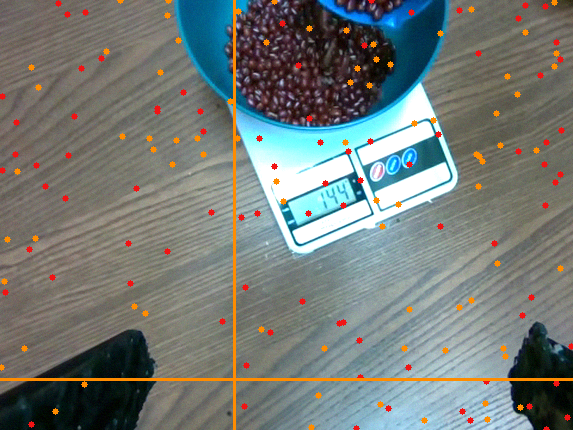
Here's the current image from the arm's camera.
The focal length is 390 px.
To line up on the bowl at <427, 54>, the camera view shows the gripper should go up.
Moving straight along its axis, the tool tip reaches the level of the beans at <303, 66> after 9 inches.
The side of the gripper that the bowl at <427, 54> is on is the right.
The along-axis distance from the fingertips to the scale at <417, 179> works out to 9 inches.
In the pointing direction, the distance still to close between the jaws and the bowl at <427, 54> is 8 inches.
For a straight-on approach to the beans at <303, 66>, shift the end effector 1 inch to the left and 2 inches up.
